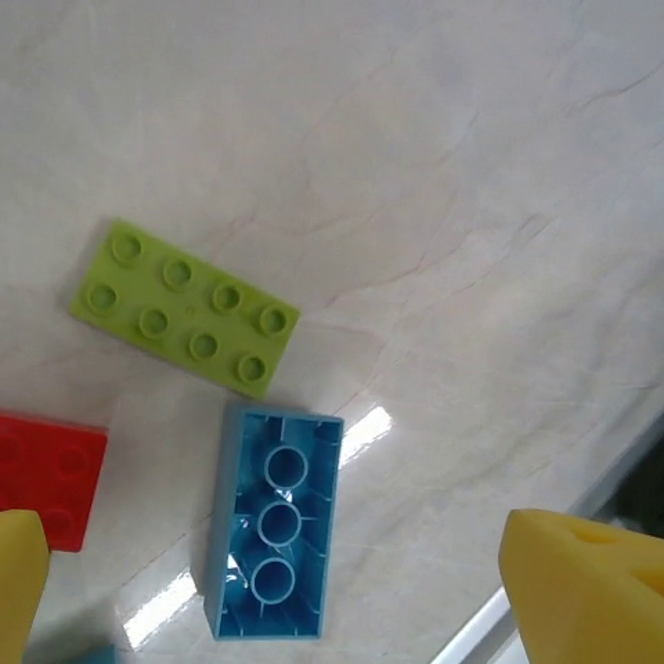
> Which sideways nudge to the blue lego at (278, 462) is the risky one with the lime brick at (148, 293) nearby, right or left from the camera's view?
Left.
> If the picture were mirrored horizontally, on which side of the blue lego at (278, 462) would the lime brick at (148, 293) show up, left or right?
Right.
